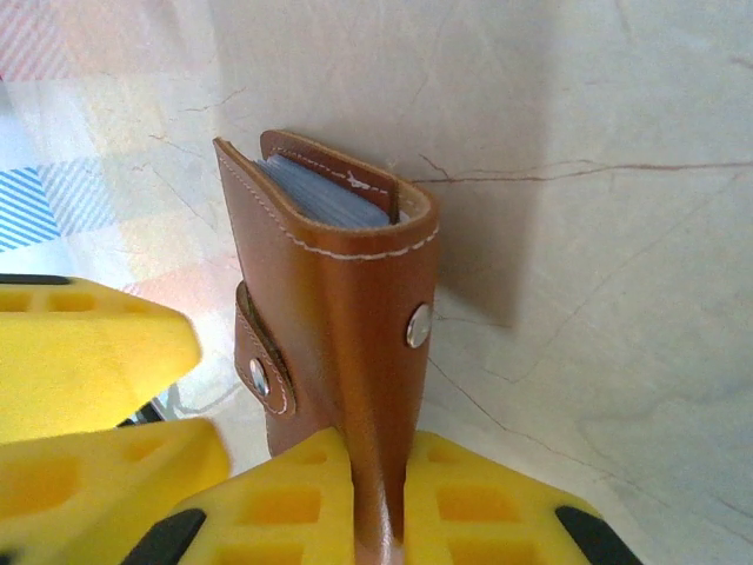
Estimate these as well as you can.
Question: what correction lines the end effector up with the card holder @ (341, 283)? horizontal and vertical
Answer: 0.5 centimeters to the left, then 4.6 centimeters up

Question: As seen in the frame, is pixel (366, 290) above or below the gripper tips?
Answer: above

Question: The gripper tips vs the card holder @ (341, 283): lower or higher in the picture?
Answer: lower

